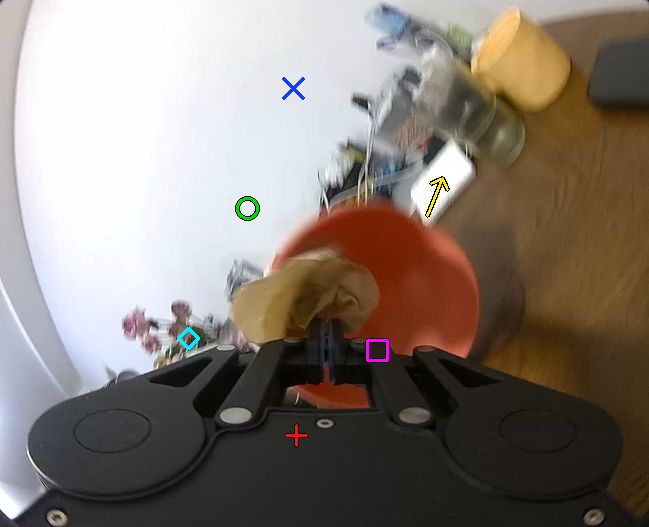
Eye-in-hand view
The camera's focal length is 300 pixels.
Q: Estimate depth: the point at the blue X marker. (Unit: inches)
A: 24 inches
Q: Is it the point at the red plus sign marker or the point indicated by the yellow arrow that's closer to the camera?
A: the point at the red plus sign marker
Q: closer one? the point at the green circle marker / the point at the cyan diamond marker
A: the point at the green circle marker
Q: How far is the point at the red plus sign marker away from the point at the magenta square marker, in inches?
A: 2 inches
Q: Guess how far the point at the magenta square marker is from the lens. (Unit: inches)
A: 4 inches
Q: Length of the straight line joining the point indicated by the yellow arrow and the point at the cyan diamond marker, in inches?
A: 39 inches
